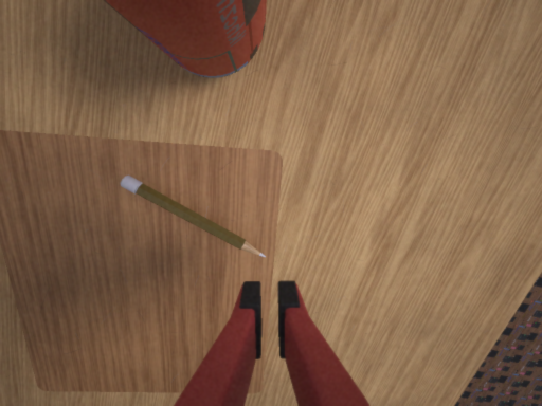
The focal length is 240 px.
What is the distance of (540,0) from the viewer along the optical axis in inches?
6.50

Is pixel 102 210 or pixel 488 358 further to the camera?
pixel 488 358

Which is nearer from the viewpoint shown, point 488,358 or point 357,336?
point 357,336

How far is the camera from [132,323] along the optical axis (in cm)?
22.3

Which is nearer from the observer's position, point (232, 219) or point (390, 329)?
point (232, 219)

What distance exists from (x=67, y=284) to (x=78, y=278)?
1.3 cm

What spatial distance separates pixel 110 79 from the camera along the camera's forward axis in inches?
6.59

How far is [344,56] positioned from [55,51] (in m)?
0.20

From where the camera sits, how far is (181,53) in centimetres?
11.7

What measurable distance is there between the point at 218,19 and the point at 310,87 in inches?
3.86

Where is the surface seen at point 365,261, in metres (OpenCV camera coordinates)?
(0.087, 0.054, 0.217)

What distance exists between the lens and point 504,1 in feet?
0.54

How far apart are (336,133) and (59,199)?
0.22m

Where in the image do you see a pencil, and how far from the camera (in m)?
[186, 214], 0.186 m

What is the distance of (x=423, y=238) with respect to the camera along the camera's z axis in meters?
0.21

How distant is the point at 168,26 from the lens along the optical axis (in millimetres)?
87

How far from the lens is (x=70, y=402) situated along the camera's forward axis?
0.813 feet

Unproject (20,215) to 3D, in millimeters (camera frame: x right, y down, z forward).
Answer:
(-201, 10, 190)
